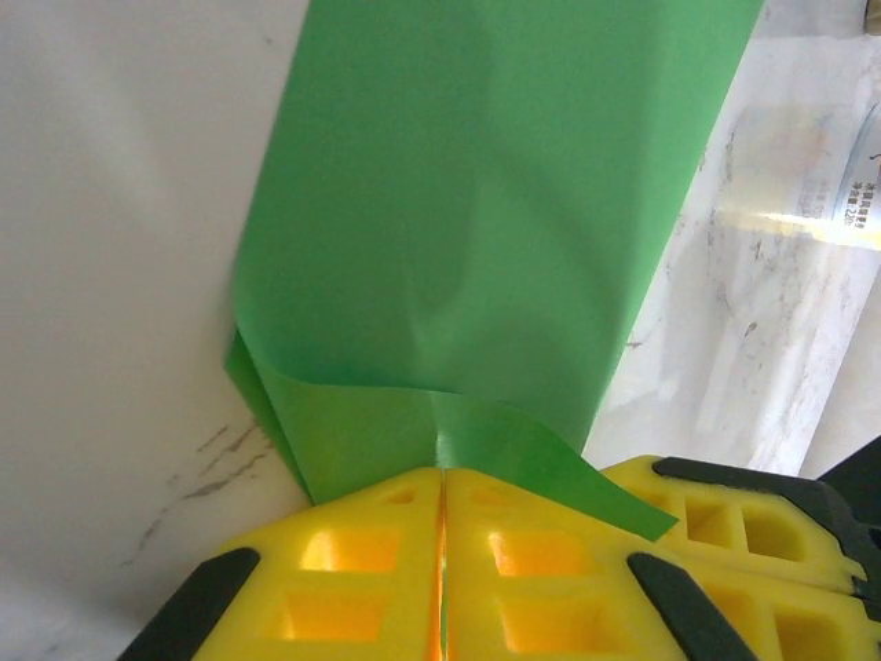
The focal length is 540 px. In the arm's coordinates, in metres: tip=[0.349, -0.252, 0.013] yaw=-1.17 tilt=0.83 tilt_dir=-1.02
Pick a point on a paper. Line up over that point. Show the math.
Paper: pixel (482, 207)
Going straight down, the gripper lands at: (435, 490)
Offset right in the picture: about 0.009 m
Offset up in the picture: about 0.049 m
Picture right, in the arm's axes = (cos(yaw), sin(yaw)) = (cos(-1.17), sin(-1.17)) = (0.390, -0.921)
Picture up, in the arm's axes = (-sin(yaw), cos(yaw)) = (0.921, 0.390)
Move = offset right * picture right + offset up * picture up = 0.009 * (0.390, -0.921) + 0.049 * (0.921, 0.390) = (0.049, 0.011) m
Goal = tip + move = (0.349, -0.252) + (0.049, 0.011) = (0.398, -0.241) m
Distance to move = sqrt(0.049^2 + 0.011^2) = 0.050 m
Lined up before the move (within 0.02 m)? 0.050 >= 0.02, so no
